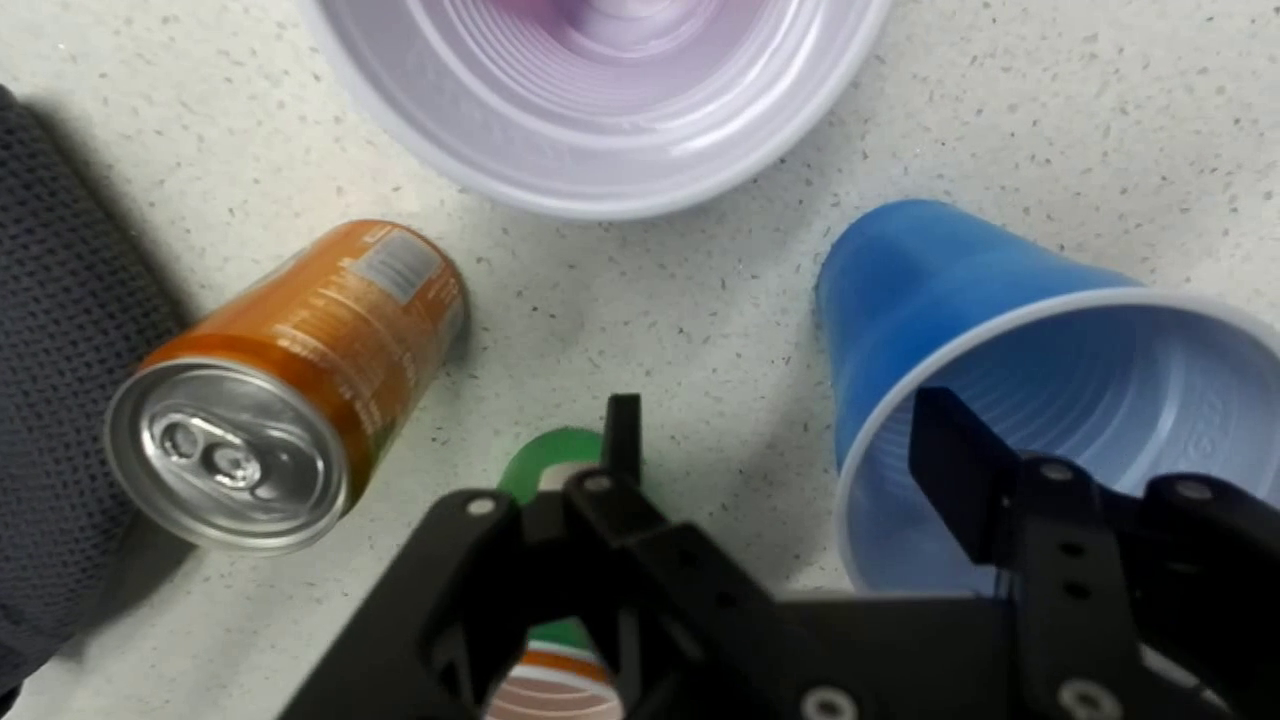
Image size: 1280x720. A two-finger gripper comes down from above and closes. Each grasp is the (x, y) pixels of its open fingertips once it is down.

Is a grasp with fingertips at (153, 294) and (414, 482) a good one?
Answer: Yes

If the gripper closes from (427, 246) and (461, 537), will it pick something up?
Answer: No

